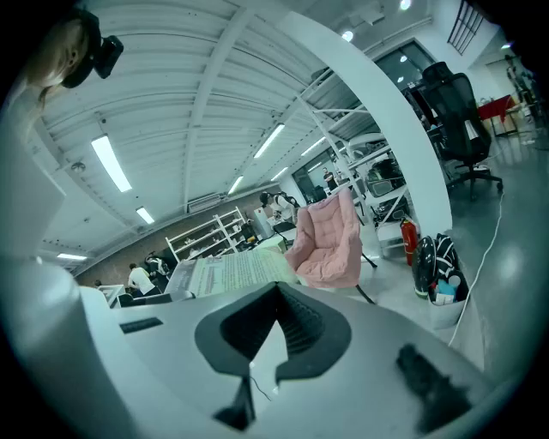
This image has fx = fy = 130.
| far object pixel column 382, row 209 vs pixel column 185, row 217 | pixel column 185, row 217 |
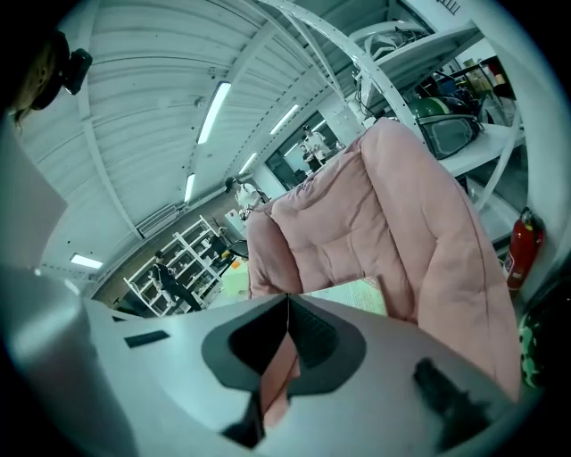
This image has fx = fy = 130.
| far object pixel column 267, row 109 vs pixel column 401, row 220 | pixel column 267, row 109 |
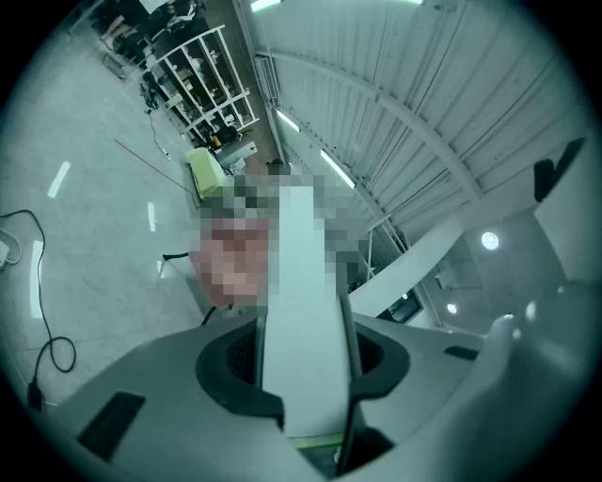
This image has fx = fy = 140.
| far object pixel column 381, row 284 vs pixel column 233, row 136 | pixel column 233, row 136 |
